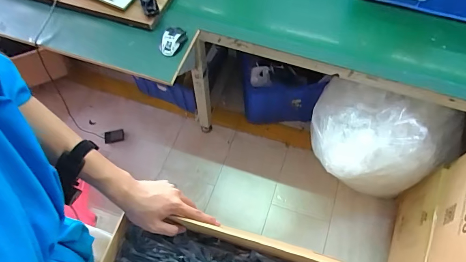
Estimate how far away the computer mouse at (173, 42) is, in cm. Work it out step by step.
Edge pixels: (172, 27), (172, 56)
Real size ≈ 9.9 cm
Size in pixels = 56 − 27 = 29 px
Focal length ≈ 330 px
Depth = focal length × real size ÷ size in pixels = 330 × 9.9 ÷ 29 = 112.7 cm
